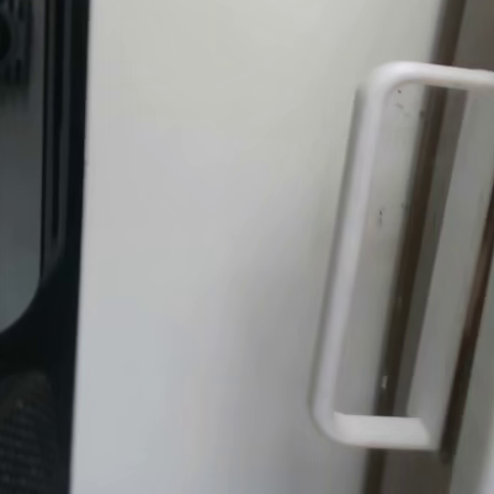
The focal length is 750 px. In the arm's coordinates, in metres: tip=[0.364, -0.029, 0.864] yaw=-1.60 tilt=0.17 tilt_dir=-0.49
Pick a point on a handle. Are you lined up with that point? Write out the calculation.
Handle: at (348, 429)
Spot straight below the gripper: (262, 194)
Error right in the picture: about 0.021 m
Error up in the picture: about -0.052 m
Picture right, in the arm's axes = (cos(yaw), sin(yaw)) = (cos(-1.60), sin(-1.60)) = (-0.029, -1.000)
Picture up, in the arm's axes = (-sin(yaw), cos(yaw)) = (1.000, -0.029)
Move = error right * picture right + error up * picture up = 0.021 * (-0.029, -1.000) + (-0.052) * (1.000, -0.029) = (-0.053, -0.019) m
New position = tip + move = (0.364, -0.029) + (-0.053, -0.019) = (0.311, -0.048) m
Length of the move = sqrt((-0.053)^2 + (-0.019)^2) = 0.056 m
Lined up (within 0.02 m)? 0.056 >= 0.02, so no
